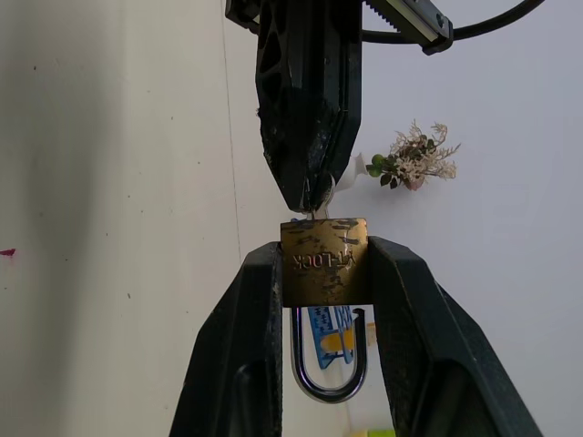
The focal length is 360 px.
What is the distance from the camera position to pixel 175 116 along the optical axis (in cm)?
30.7

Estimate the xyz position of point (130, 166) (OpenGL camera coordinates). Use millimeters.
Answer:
(-105, 35, -241)

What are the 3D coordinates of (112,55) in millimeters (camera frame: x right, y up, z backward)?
(-122, 114, -248)

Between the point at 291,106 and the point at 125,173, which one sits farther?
the point at 125,173

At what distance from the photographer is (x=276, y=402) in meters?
0.066

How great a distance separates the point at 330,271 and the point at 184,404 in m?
0.050

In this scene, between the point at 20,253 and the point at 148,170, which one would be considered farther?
the point at 148,170

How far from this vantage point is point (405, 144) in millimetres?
716

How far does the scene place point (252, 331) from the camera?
65 millimetres

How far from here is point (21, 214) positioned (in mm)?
160

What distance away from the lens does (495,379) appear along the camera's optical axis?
0.192 feet

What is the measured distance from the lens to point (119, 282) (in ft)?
0.675

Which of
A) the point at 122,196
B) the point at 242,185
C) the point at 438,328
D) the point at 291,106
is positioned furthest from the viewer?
the point at 242,185

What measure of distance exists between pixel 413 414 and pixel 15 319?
0.157 m

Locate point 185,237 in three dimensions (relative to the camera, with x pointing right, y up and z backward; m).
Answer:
(-0.080, -0.015, -0.282)

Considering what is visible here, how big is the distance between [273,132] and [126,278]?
153mm

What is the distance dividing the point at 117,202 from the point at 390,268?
0.191m

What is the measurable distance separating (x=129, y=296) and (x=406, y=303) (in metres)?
0.186

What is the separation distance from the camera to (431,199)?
0.706 m

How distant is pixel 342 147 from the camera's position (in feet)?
0.343

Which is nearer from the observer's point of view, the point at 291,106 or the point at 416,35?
the point at 291,106

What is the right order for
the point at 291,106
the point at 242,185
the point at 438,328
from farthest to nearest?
the point at 242,185, the point at 291,106, the point at 438,328

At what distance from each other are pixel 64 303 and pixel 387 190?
25.36 inches
